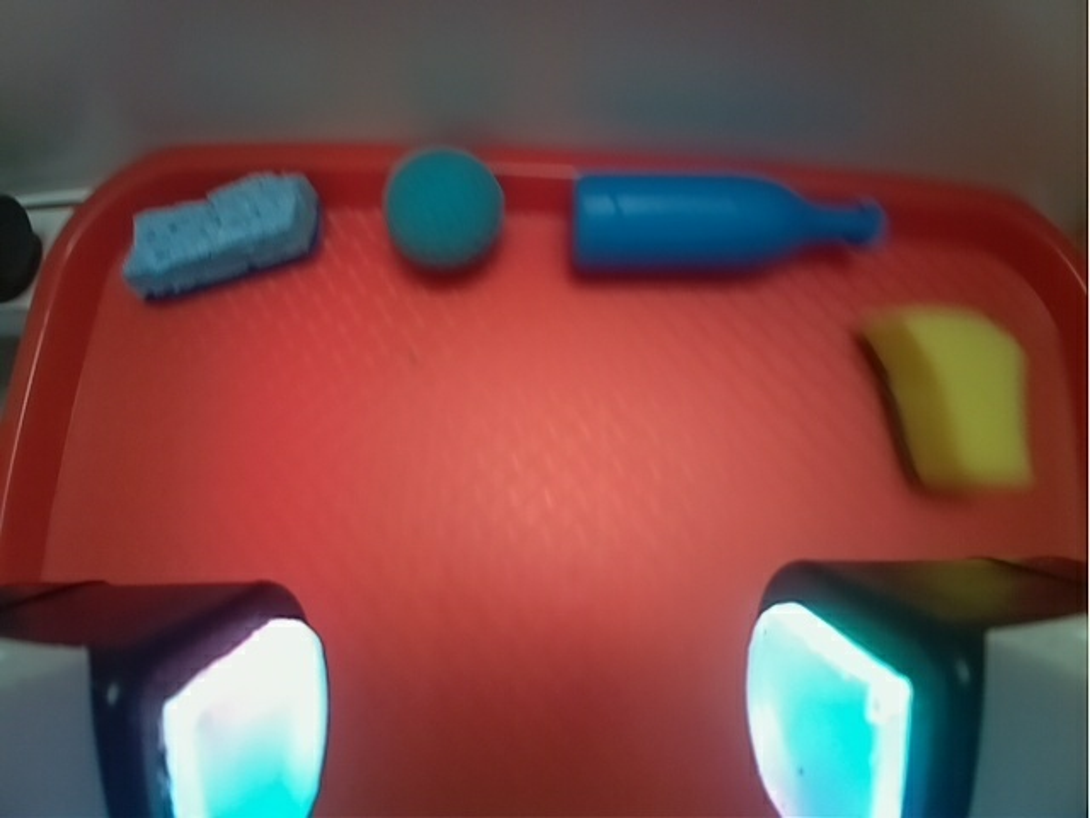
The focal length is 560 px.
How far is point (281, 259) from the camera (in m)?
0.210
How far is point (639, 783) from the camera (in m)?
0.169
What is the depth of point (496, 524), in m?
0.188
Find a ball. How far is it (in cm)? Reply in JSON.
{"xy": [441, 207], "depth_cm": 19.4}
